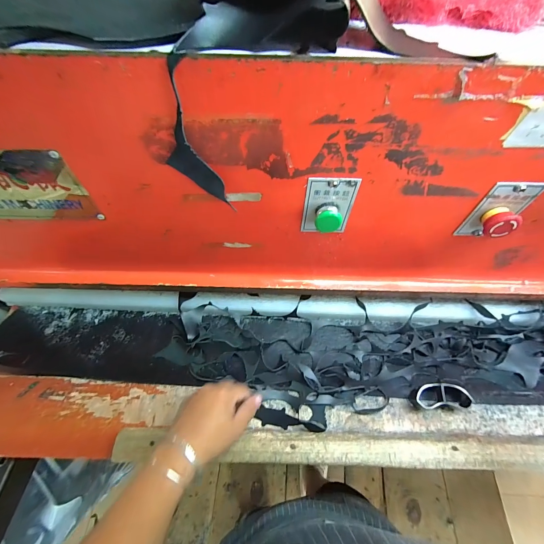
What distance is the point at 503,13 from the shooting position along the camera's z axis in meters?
0.249

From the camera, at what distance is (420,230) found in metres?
0.365

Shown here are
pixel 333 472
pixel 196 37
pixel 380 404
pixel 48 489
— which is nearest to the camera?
pixel 196 37

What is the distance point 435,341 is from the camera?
498 mm

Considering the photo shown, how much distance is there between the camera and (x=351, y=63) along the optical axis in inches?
8.26

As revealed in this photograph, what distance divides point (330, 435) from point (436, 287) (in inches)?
12.30

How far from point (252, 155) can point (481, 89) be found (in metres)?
0.206

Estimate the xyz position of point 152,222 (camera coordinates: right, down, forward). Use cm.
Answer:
(-16.3, -6.8, 36.5)

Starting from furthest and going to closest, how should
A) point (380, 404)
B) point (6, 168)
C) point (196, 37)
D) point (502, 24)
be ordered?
point (380, 404), point (6, 168), point (502, 24), point (196, 37)

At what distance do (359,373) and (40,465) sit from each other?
67.5cm

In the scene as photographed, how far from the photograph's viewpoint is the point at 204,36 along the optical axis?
0.710 feet

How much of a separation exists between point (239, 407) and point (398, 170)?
1.152ft

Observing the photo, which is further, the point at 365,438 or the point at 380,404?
the point at 380,404

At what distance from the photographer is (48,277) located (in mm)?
477

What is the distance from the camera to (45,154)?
281 mm

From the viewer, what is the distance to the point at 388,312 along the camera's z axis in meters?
0.509

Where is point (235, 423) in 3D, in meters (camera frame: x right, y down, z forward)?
(-0.046, 0.191, 0.336)

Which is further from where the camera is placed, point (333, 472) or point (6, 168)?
point (333, 472)

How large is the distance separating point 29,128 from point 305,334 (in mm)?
472

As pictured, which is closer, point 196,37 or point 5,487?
point 196,37

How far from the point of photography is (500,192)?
0.313 meters

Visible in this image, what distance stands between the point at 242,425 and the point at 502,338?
1.641 ft

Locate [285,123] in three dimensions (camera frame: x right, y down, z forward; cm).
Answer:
(1.2, -13.9, 25.0)
